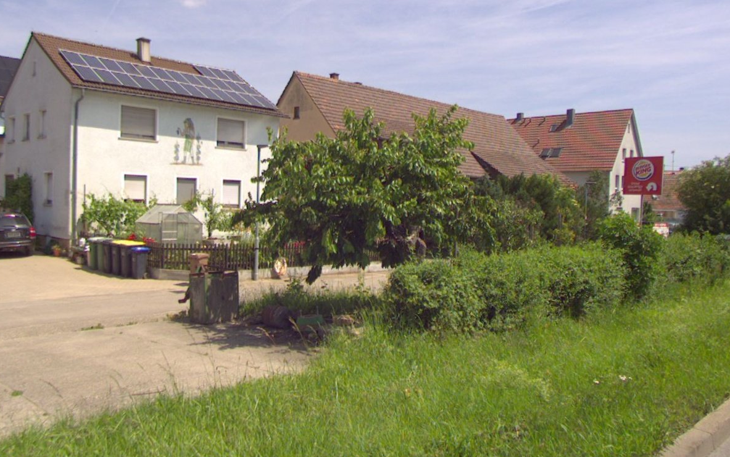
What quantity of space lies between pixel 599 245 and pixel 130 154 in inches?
747

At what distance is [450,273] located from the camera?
8724mm

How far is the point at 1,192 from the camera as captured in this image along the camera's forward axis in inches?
1126

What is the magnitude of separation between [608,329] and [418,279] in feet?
8.54

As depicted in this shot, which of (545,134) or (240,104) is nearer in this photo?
(240,104)

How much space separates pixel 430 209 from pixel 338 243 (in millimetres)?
2126

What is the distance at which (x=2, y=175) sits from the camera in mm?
28572

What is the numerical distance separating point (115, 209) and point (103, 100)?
437 centimetres

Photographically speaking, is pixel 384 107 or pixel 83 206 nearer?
pixel 83 206

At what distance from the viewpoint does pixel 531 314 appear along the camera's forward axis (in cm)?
851

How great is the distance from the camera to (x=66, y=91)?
2296 cm

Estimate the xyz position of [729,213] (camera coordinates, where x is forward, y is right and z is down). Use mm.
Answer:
(33493, 18285, -777)

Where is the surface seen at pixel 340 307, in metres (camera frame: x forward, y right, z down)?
(11.10, -0.47, 1.38)

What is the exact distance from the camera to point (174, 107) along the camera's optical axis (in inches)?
1027

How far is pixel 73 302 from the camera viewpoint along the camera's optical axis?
534 inches

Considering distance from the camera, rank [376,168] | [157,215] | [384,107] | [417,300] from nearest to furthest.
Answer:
[417,300] → [376,168] → [157,215] → [384,107]

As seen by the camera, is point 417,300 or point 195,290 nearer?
point 417,300

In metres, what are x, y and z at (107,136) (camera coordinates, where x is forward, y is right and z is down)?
(23.88, -10.51, -3.59)

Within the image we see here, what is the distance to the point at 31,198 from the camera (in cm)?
2568

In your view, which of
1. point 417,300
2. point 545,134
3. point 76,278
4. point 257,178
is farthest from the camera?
point 545,134

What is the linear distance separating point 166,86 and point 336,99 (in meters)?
14.4

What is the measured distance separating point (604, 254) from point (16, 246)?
2039 cm

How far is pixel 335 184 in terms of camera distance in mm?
9442
